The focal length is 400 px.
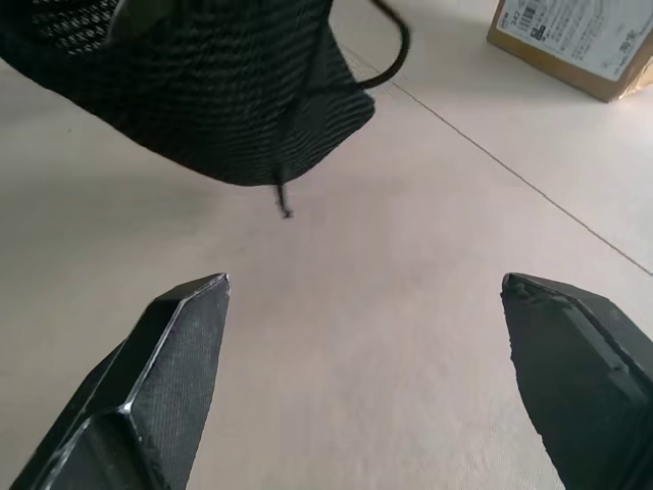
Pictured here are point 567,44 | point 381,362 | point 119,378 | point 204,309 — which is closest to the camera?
point 119,378

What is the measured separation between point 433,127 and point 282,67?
0.185 m

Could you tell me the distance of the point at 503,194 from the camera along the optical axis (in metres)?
0.238

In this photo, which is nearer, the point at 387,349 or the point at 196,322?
the point at 196,322

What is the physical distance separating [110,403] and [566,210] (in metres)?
0.253

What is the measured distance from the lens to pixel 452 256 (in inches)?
7.81

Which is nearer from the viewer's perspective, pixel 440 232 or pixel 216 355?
pixel 216 355

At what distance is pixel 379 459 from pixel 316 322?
0.055 meters

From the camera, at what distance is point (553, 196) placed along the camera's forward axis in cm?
24.2

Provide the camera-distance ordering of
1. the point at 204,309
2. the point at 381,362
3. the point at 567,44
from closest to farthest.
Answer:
the point at 204,309 → the point at 381,362 → the point at 567,44

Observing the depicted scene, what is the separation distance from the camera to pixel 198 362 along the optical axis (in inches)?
3.13

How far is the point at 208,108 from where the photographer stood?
0.364 ft

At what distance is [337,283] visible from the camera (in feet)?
0.584

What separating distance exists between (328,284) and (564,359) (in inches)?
4.41

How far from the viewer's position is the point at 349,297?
0.175 m

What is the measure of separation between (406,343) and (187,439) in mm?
110

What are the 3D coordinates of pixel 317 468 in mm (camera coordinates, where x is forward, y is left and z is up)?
(128, 1, -72)

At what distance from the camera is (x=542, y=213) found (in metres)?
0.230

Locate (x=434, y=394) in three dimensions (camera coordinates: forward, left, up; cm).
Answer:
(15.1, -4.2, -5.7)

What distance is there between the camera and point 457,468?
0.442 ft

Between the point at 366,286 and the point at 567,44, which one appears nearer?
the point at 366,286

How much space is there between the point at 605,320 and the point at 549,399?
0.068 feet

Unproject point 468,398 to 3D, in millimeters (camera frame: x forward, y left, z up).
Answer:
(152, -56, -59)
